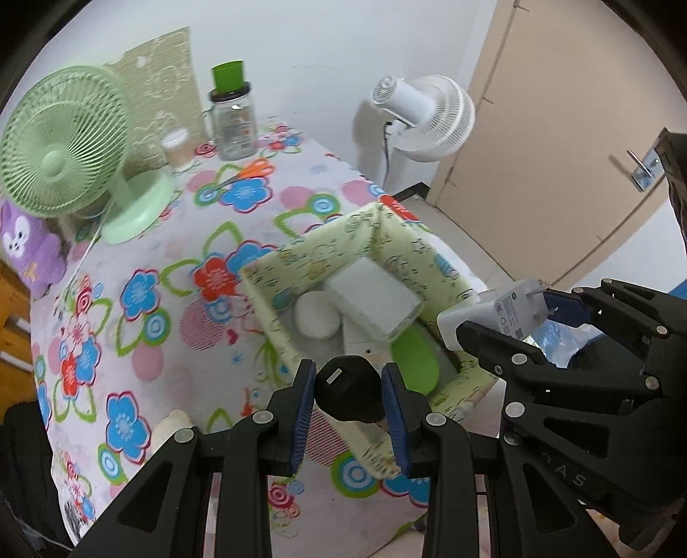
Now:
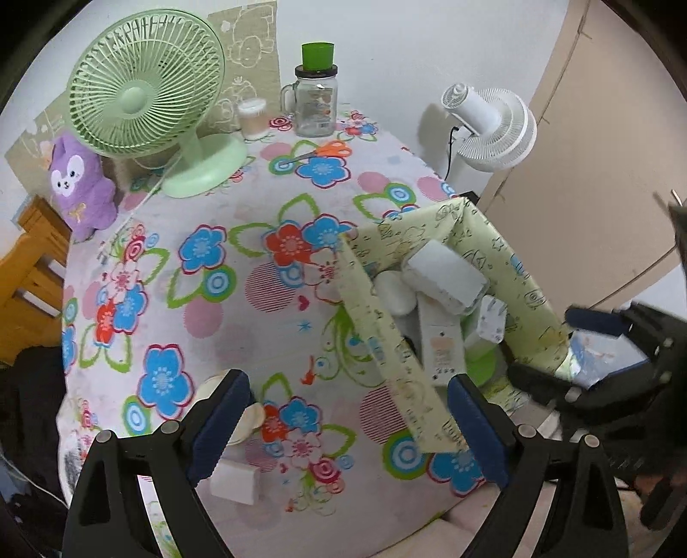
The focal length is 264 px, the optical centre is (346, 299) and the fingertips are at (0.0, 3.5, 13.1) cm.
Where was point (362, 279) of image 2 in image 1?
[265, 314]
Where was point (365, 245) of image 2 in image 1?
[271, 275]
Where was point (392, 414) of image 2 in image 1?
[332, 437]
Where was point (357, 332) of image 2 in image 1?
[282, 360]
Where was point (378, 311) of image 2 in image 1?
[281, 347]
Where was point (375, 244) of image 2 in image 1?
[281, 271]
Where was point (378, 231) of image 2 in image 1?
[280, 259]
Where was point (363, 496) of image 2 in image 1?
[321, 517]
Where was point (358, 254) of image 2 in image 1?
[266, 285]
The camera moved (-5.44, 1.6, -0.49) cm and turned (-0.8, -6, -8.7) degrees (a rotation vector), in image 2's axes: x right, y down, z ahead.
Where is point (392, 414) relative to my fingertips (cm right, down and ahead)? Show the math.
Match in image 1: (332, 437)
Lens distortion: too large to triangulate
Depth: about 24.8 cm
Right of the camera: about 4.7 cm
Down from the camera: about 11.7 cm
From the fingertips = (right, down, depth) - fingertips = (4.7, 11.7, 24.8) - (0.0, 3.5, 13.1) = (4.7, 8.2, 11.7) cm
Between the fingers? no
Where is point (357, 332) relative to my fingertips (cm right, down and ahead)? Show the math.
Match in image 1: (282, 360)
Lens distortion: small
Corrected for the turn = (282, 360) rotated by (0.8, 6, 8.7) degrees = (303, 347)
Parallax in x = 303 - 357 = -54 px
Pixels from centre = 303 - 346 = -43 px
Depth = (focal length * move right - pixels from centre * move ahead) / parallax = (264 * (-5.44) - (-43) * (-0.49)) / (-54) = (-1436.16 - 21.07) / (-54) = -1457.23 / (-54) = 27.0 cm
Right of the camera = (x - centre x) * depth / focal length = (357 - 346) * 27.0 / 264 = 1.1 cm
Down from the camera = (y - centre y) * depth / focal length = (332 - 299) * 27.0 / 264 = 3.4 cm
From the fingertips = (right, down, depth) - fingertips = (1.1, 3.4, 27.0) - (0.0, 3.5, 13.1) = (1.1, -0.1, 13.9) cm
Between the fingers? no
